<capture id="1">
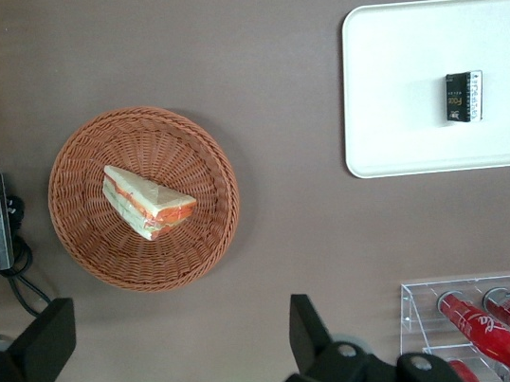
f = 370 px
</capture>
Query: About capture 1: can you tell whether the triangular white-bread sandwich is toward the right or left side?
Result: left
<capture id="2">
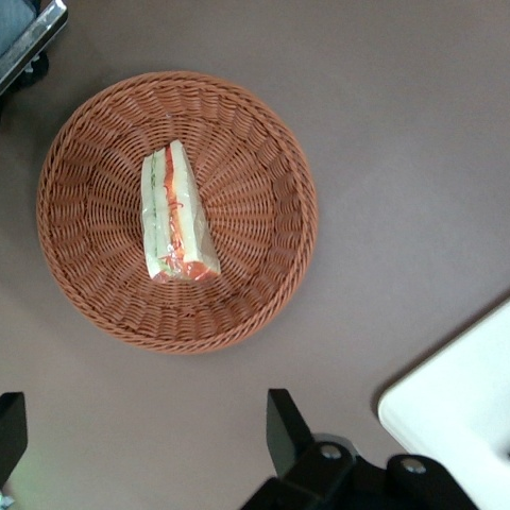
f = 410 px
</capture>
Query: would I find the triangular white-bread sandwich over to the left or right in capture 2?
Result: left
